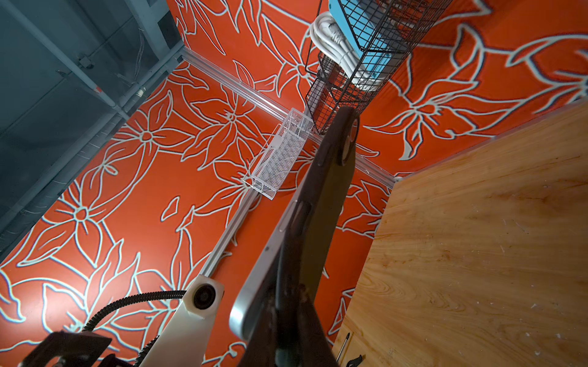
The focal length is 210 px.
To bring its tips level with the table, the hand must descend 29.7 cm.
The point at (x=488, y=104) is 5.6 cm above the table.
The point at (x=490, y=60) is 12.3 cm above the table.
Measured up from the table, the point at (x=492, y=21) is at 17.0 cm.
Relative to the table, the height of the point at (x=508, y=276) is 0.0 cm.
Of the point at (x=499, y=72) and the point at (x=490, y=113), the point at (x=490, y=113) is lower.
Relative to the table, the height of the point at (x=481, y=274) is 0.0 cm.
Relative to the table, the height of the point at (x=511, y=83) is 6.7 cm.
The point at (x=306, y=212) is 30.6 cm above the table.
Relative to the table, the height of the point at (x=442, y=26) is 22.5 cm.
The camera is 31.9 cm above the table.
